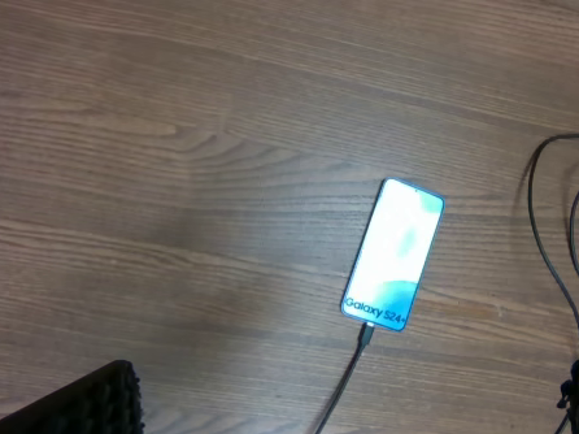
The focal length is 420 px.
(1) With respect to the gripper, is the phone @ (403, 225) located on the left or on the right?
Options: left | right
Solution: right
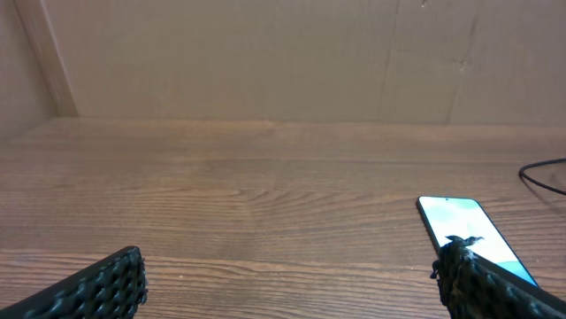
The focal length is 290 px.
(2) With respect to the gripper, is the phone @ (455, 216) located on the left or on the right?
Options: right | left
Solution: right
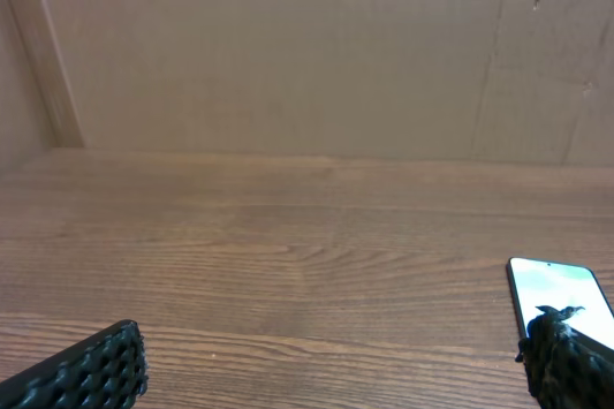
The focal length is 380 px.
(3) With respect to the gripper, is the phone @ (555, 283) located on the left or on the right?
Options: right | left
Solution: right
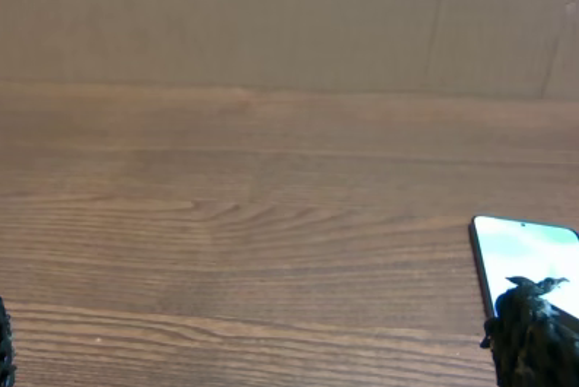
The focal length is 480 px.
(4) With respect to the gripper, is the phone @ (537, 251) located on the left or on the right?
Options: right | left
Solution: right
